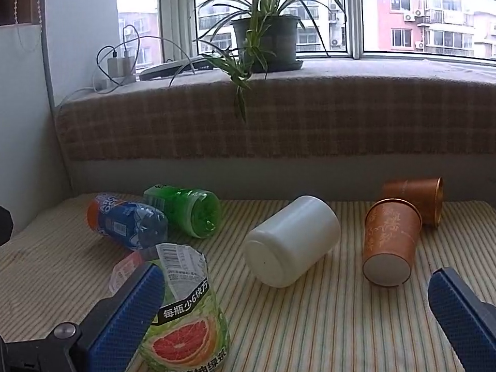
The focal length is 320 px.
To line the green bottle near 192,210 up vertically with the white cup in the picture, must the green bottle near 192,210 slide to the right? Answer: yes
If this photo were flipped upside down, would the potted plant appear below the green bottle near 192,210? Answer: yes
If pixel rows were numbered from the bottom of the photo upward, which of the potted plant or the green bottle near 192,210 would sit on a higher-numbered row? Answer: the potted plant
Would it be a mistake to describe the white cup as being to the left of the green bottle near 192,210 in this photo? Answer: yes
